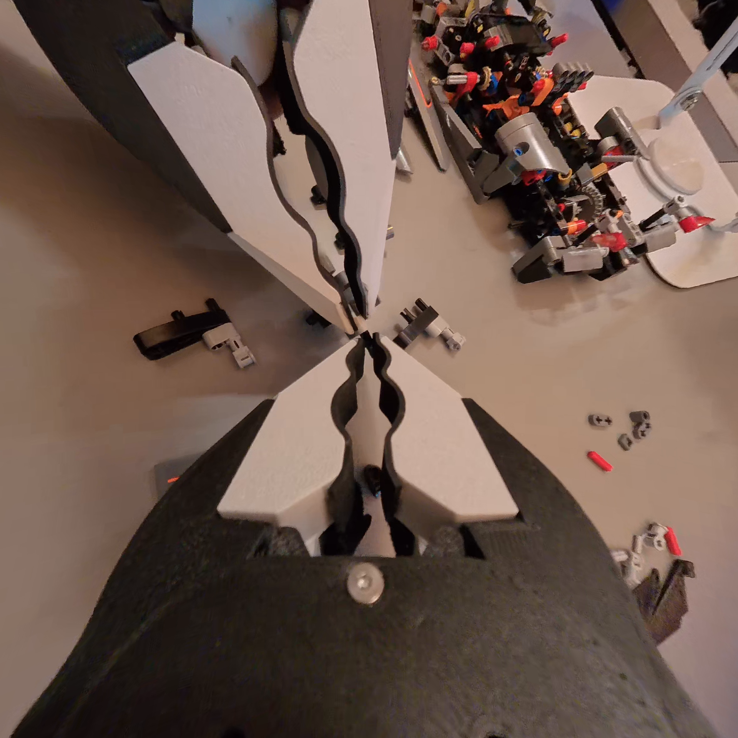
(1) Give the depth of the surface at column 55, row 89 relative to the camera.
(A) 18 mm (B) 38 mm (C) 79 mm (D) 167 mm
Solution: (D)
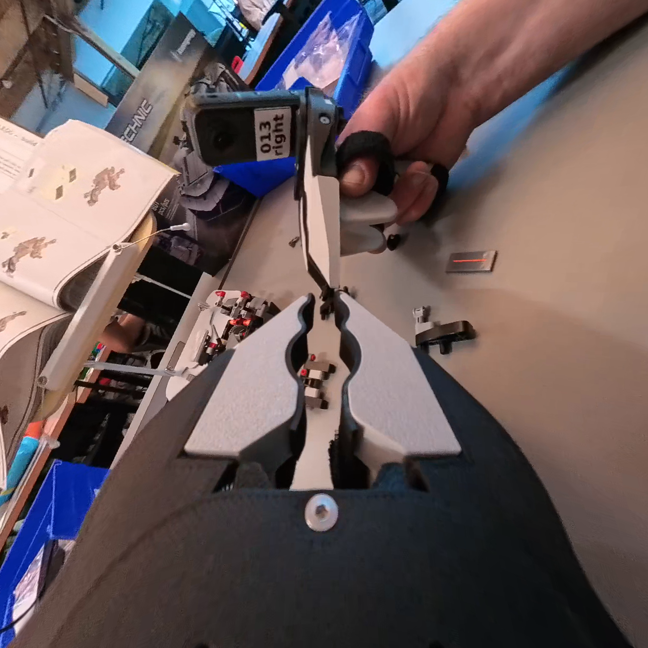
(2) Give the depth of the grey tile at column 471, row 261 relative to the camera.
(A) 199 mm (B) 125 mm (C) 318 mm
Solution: (A)
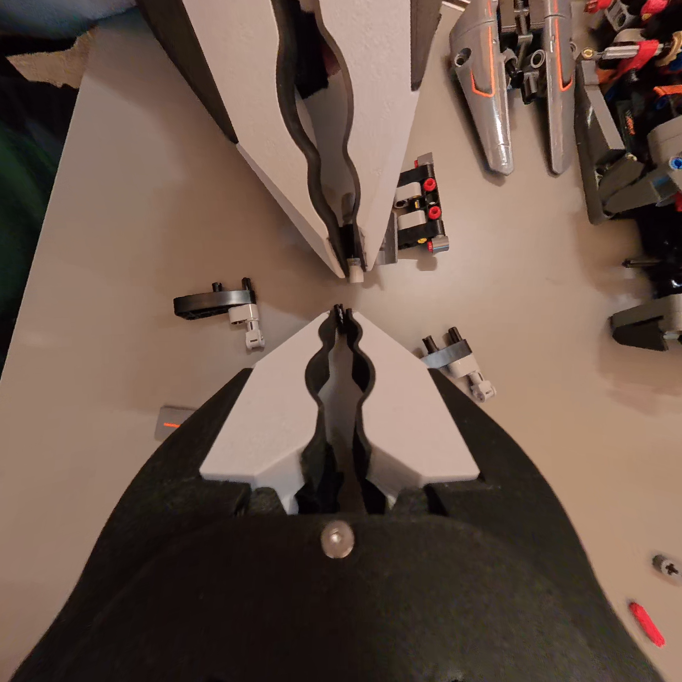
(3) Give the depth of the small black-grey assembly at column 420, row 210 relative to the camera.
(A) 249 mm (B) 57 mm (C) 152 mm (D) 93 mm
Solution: (C)
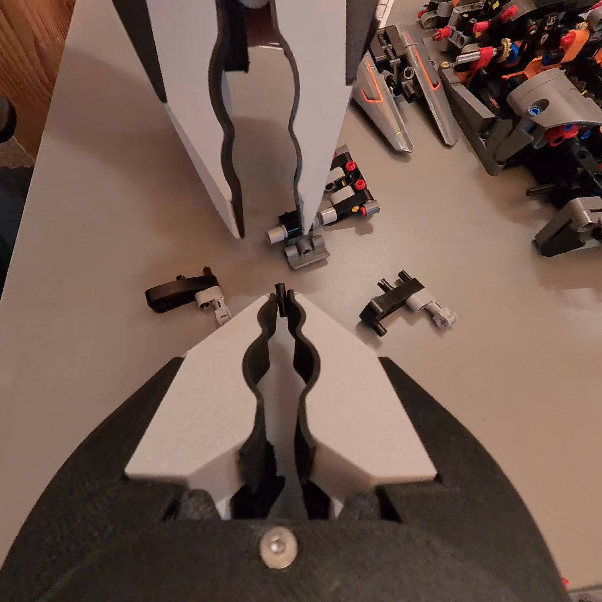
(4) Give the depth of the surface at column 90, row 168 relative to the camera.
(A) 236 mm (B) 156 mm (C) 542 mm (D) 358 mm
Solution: (A)
